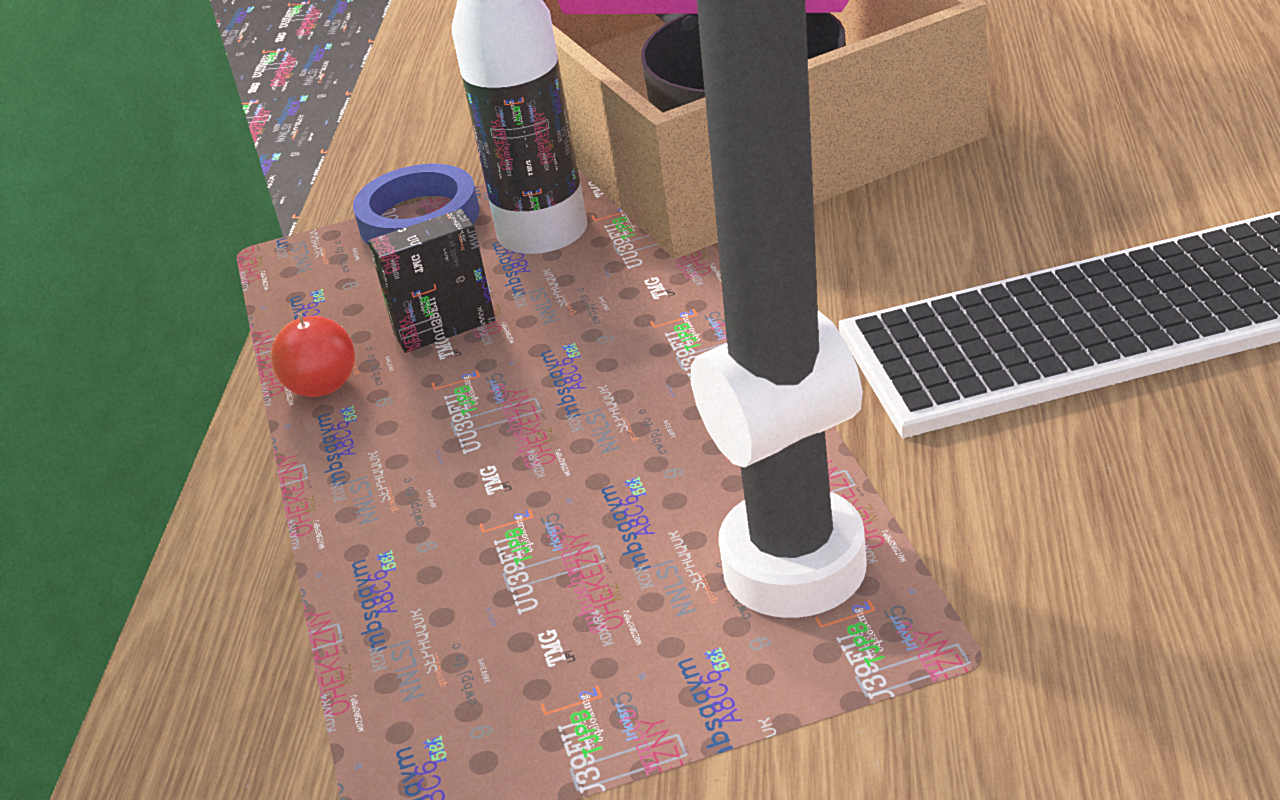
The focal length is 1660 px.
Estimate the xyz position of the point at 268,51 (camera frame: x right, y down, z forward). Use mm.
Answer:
(-715, -670, 3198)

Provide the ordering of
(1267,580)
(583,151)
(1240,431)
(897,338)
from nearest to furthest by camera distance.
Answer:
(1267,580)
(1240,431)
(897,338)
(583,151)

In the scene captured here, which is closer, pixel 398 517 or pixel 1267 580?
pixel 1267 580

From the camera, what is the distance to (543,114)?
1280mm

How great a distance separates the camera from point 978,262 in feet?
4.12

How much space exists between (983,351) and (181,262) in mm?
1174

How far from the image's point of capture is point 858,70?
1.30 meters

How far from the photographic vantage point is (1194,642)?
0.93 meters

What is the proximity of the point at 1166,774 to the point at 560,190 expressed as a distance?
0.67 m

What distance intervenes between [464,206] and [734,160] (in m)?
0.60

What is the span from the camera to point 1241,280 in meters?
1.16

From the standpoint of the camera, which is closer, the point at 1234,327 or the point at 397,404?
the point at 1234,327

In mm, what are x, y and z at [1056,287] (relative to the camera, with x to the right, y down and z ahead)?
(297, -80, 1187)

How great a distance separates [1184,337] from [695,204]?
384mm

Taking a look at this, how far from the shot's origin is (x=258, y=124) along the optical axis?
2.96m

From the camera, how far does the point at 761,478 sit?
94.5 cm

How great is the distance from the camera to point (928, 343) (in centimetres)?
115.8
